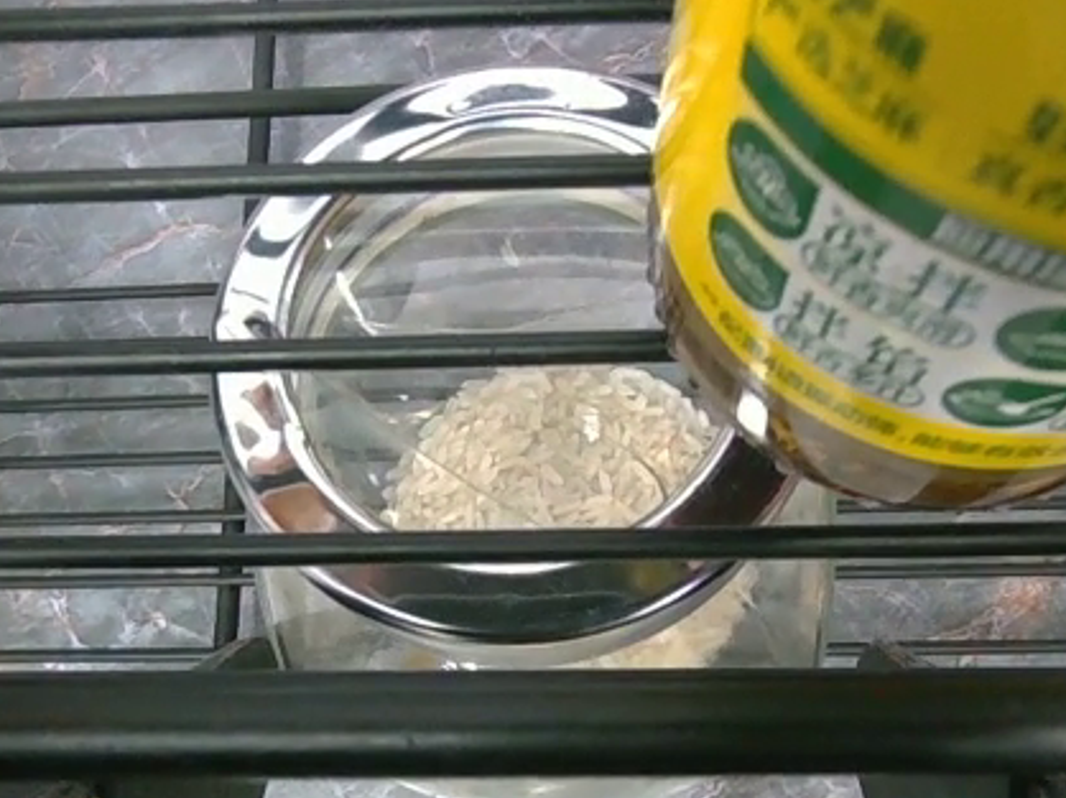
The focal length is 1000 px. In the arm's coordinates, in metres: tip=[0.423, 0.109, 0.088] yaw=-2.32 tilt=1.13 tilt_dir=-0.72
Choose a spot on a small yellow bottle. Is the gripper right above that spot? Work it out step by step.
Small yellow bottle: at (1000, 195)
Where the gripper would land: (559, 669)
Error right in the image ≈ 0.028 m
Error up in the image ≈ 0.008 m
Image right, in the arm's axes = (cos(yaw), sin(yaw)) = (cos(-2.32), sin(-2.32)) = (-0.681, -0.732)
Image up, in the arm's axes = (-sin(yaw), cos(yaw)) = (0.732, -0.681)
Move = error right × image right + error up × image up = 0.028 × (-0.681, -0.732) + 0.008 × (0.732, -0.681) = (-0.013, -0.026) m
Goal = tip + move = (0.423, 0.109) + (-0.013, -0.026) = (0.410, 0.083) m
Distance to move = √((-0.013)² + (-0.026)²) = 0.029 m
Lined up (within 0.02 m)? 0.029 ≥ 0.02, so no
